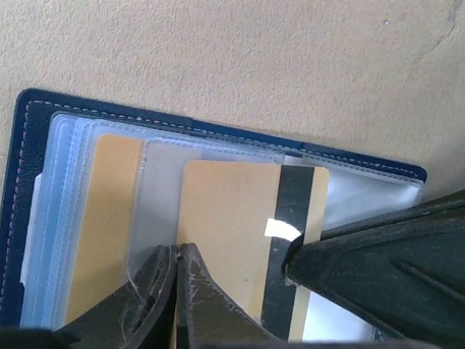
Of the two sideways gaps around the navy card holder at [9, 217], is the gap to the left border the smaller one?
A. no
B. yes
B
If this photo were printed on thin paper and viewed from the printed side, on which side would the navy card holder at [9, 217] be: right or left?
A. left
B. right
A
